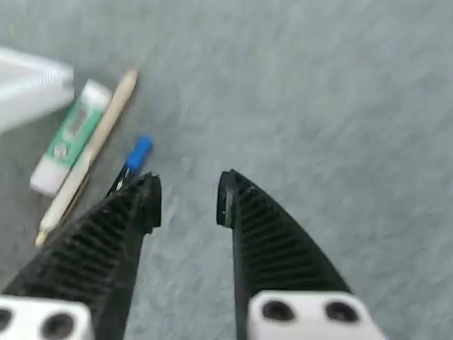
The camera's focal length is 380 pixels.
I'd like the distance from the camera to the tube at (69, 139). I need it in mm. Digits only.
265

What gripper opening do I need for the tube at (69, 139) (mm)? Digits only.
21

I'm curious how long the tube at (69, 139) is. I need it in mm. Digits only.
84

